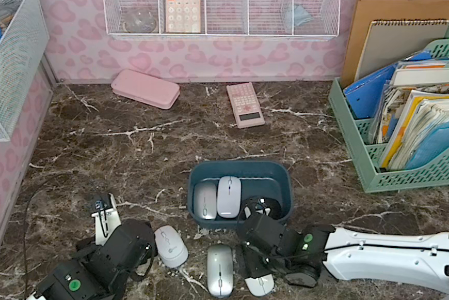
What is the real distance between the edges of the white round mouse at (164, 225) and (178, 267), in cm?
10.0
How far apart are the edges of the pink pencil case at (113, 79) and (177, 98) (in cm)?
21.6
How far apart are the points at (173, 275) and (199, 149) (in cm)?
33.8
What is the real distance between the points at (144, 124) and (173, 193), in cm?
24.4
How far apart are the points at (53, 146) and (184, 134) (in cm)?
36.5
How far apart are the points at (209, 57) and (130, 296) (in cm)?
70.2
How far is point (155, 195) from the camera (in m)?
0.98
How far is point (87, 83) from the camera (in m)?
1.24
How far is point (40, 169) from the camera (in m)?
1.03
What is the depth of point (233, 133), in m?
1.10
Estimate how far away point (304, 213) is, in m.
0.94
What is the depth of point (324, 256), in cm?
57.5
